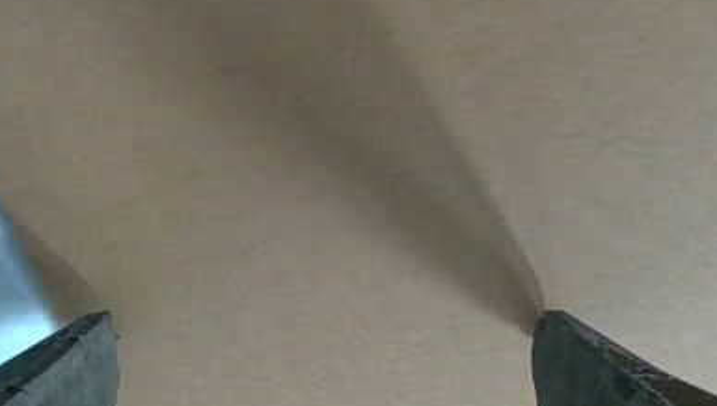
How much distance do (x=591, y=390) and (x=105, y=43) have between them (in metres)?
0.087

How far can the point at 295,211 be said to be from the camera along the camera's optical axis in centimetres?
13.6

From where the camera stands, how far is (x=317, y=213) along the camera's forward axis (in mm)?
136

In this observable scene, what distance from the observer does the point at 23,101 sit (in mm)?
122

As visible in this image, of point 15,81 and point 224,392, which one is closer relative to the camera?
point 15,81

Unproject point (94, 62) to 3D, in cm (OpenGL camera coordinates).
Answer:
(-4.0, 2.1, -11.9)

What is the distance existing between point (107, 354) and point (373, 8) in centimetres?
7.5

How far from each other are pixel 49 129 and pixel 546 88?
78 mm

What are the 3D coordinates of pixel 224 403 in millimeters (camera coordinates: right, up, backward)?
(-27, -40, -159)

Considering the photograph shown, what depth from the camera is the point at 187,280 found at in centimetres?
14.2

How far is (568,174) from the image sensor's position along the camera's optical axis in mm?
135

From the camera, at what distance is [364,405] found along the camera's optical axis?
0.162 m

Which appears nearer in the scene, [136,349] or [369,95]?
[369,95]

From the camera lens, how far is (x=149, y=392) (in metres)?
0.155

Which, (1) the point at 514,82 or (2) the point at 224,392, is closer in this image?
(1) the point at 514,82

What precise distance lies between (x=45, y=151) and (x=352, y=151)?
49mm

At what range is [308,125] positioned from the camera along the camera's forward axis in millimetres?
128

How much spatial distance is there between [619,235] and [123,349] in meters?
0.093

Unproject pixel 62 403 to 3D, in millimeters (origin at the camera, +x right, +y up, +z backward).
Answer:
(-44, -29, -115)

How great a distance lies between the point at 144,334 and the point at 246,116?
4.9 centimetres

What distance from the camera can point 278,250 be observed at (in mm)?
140
